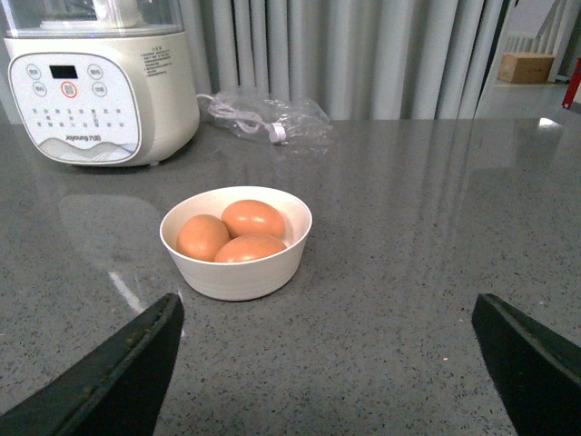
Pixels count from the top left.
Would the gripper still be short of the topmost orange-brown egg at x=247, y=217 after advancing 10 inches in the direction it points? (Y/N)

N

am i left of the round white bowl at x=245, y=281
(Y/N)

N

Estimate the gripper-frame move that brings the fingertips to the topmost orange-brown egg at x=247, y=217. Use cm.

left: 4.5 / down: 7.8 / forward: 18.7

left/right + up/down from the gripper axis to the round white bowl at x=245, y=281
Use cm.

left: 4.0 / down: 8.9

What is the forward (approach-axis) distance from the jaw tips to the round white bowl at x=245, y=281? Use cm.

11.8

